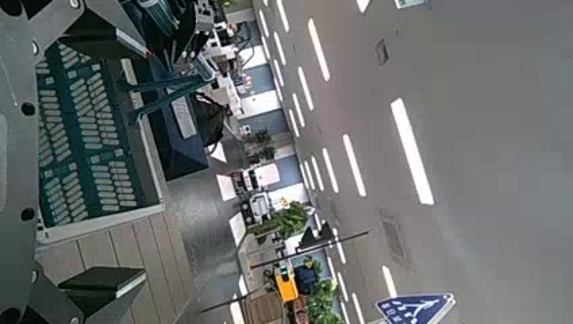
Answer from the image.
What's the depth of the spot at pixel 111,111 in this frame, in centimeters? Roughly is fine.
38 cm
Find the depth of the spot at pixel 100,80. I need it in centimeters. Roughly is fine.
38 cm
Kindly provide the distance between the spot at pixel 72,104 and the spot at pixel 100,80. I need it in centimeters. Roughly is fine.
5 cm
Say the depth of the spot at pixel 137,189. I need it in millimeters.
382 mm
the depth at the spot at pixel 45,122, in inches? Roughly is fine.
15 in
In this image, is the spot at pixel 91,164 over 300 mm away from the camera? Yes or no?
yes
